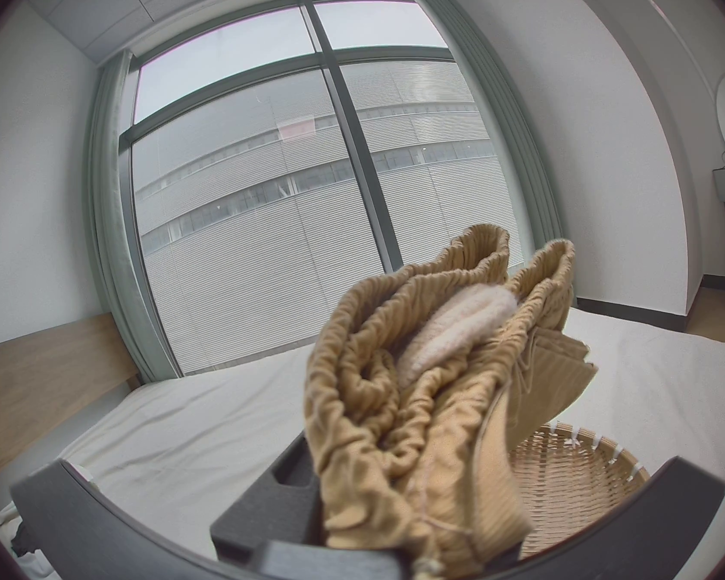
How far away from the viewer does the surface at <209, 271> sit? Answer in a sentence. In camera coordinates, the surface at <209, 271> has a depth of 108.7 cm.
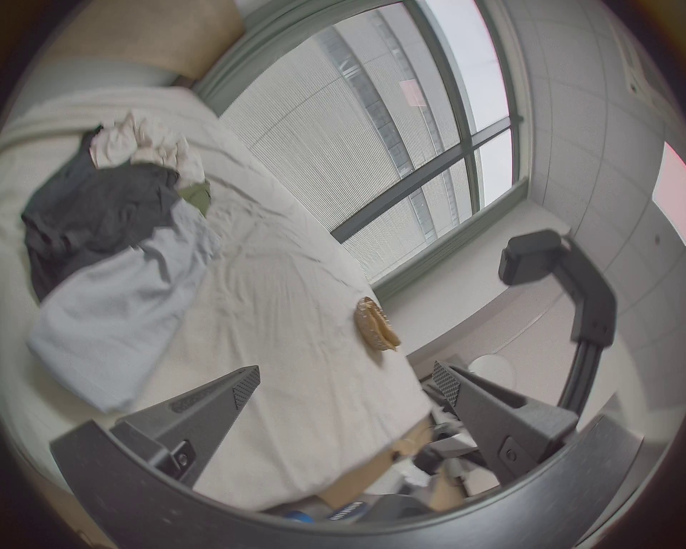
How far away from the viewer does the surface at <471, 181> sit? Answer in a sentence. In camera coordinates, the surface at <471, 181> has a depth of 167.6 cm.
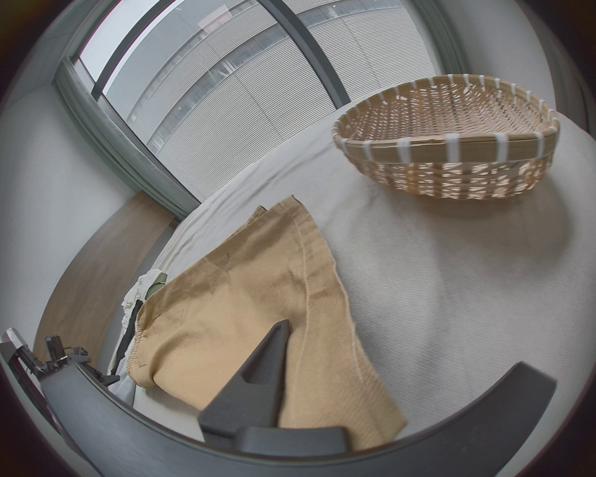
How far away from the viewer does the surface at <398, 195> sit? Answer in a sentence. In camera coordinates, the surface at <398, 195> has a depth of 15.5 cm.
